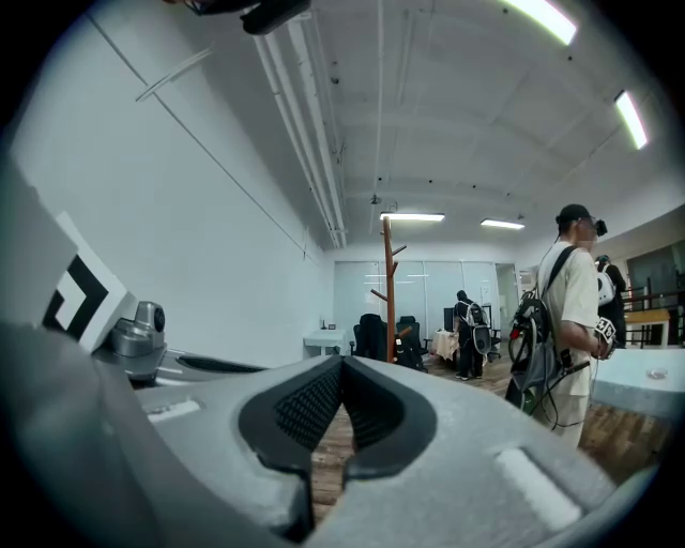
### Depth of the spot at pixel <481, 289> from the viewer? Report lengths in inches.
Approximately 131.4 inches.

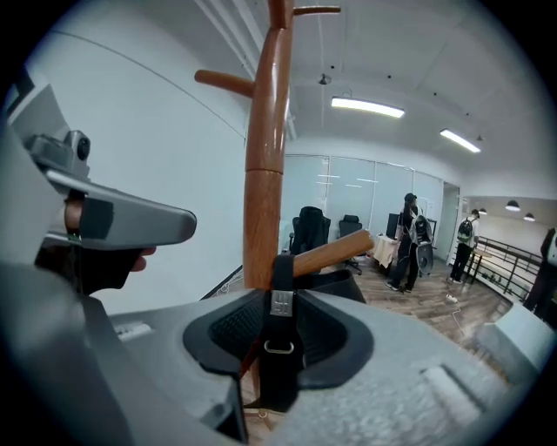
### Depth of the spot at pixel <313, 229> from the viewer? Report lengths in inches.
Approximately 69.7 inches.

